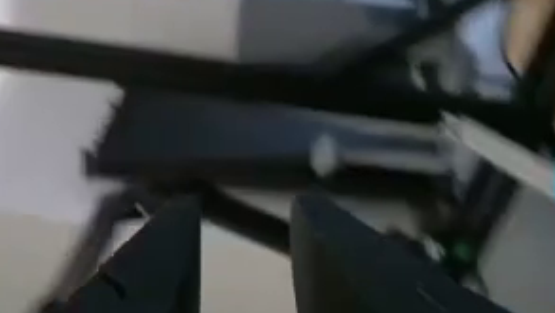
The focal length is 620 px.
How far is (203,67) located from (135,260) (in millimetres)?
549

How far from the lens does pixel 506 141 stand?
63.9cm

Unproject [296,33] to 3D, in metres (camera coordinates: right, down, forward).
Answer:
(0.053, -0.385, 1.925)

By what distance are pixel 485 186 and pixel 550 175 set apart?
0.148 m

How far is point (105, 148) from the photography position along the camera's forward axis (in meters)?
3.200

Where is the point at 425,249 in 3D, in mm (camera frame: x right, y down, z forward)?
(184, 117, 832)

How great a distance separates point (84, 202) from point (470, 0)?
2.838 meters

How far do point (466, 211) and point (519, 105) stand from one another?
0.179m

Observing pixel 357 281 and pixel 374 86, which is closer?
pixel 357 281

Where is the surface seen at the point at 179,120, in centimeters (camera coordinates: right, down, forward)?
(-55.8, -20.2, 339.7)

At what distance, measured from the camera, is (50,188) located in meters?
3.117

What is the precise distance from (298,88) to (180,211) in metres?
0.542

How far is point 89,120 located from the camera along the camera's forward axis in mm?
3484

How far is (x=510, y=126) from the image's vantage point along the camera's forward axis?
666mm

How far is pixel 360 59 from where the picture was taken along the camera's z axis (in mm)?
617

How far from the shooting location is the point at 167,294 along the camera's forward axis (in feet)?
0.222

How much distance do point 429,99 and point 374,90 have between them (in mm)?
58

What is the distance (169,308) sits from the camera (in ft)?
0.214

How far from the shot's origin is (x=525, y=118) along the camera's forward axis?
2.180ft
